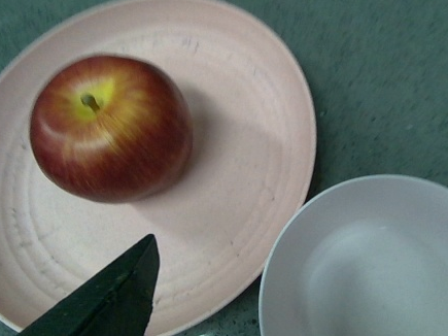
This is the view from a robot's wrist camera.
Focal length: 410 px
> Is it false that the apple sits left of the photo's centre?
no
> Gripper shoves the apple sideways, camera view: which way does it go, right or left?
left
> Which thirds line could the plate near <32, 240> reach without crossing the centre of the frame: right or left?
left
